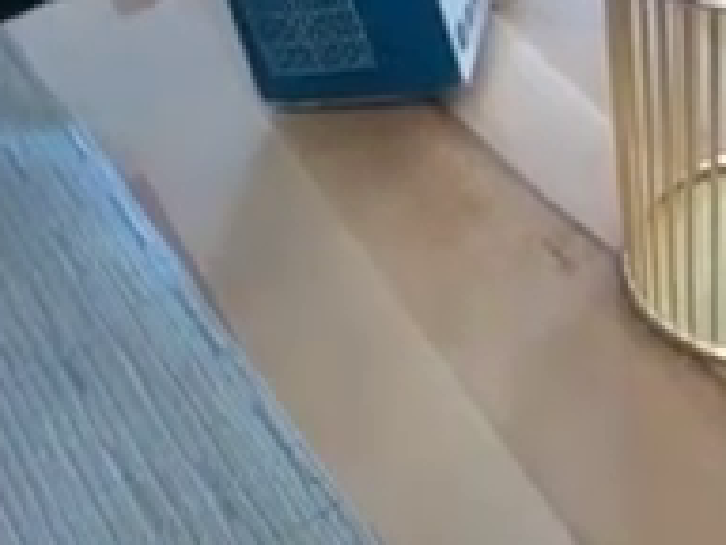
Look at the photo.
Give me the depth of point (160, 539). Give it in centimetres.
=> 30.1 centimetres
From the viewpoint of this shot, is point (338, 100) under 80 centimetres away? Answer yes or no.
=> Yes
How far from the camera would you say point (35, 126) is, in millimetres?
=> 441 millimetres
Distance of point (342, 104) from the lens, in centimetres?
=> 41.2 centimetres
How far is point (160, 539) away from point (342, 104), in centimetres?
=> 16.7 centimetres
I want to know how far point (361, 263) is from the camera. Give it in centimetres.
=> 35.8 centimetres
